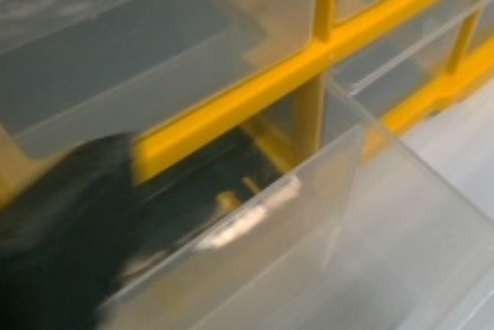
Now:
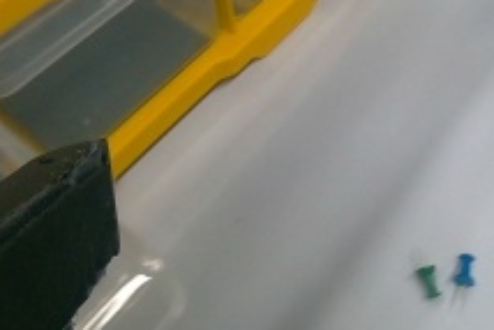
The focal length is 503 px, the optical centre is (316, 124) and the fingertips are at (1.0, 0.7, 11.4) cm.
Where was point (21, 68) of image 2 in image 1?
[366, 76]
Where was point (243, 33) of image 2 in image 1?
[460, 76]
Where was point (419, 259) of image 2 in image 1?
out of view
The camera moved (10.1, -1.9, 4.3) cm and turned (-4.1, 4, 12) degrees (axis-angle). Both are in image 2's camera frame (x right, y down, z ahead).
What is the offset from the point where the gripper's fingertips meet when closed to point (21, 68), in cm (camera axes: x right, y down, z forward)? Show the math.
In image 1: (366, 76)
Lens distortion: small
Without the rotation = (366, 76) rotated by (4.1, -4, -12) degrees = (316, 34)
Parallax in x = 316 - 21 = 295 px
Pixels from centre = 316 - 316 = 0 px
Depth = (focal length · move right - pixels from centre · move ahead) / parallax = (503 · 10.1 - 0 · 4.3) / 295 = (5080.3 - 0) / 295 = 5080.3 / 295 = 17.2 cm
Right of the camera = (x - centre x) · depth / focal length = (21 - 316) · 17.2 / 503 = -10.1 cm
Down from the camera = (y - centre y) · depth / focal length = (68 - 124) · 17.2 / 503 = -1.9 cm
Offset = (right, down, depth) - fingertips = (-10.1, -1.9, 17.2) - (1.0, 0.7, 11.4) = (-11.1, -2.6, 5.8) cm
Between the fingers? no
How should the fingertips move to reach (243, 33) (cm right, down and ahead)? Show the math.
In image 1: (460, 76)
Lens distortion: small
Without the rotation = (460, 76) rotated by (4.1, -4, -12) degrees = (408, 15)
Parallax in x = 408 - 243 = 165 px
Pixels from centre = 408 - 316 = 92 px
Depth = (focal length · move right - pixels from centre · move ahead) / parallax = (503 · 10.1 - 92 · 4.3) / 165 = (5080.3 - 395.6) / 165 = 4684.7 / 165 = 28.4 cm
Right of the camera = (x - centre x) · depth / focal length = (243 - 316) · 28.4 / 503 = -4.1 cm
Down from the camera = (y - centre y) · depth / focal length = (33 - 124) · 28.4 / 503 = -5.1 cm
Offset = (right, down, depth) - fingertips = (-4.1, -5.1, 28.4) - (1.0, 0.7, 11.4) = (-5.1, -5.8, 17.0) cm
Between the fingers? no
